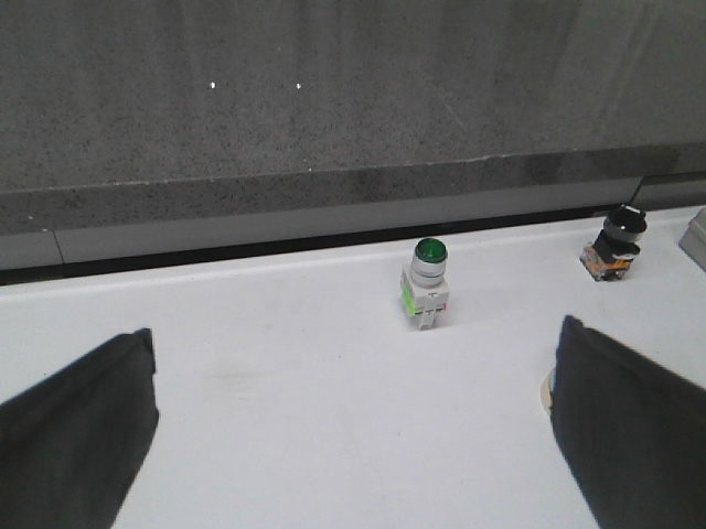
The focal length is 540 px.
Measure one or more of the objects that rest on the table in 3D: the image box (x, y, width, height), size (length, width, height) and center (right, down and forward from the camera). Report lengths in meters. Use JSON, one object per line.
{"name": "small bottle with black cap", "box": [400, 238, 49, 92], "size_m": [0.035, 0.029, 0.082], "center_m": [0.057, 0.020, 0.440]}

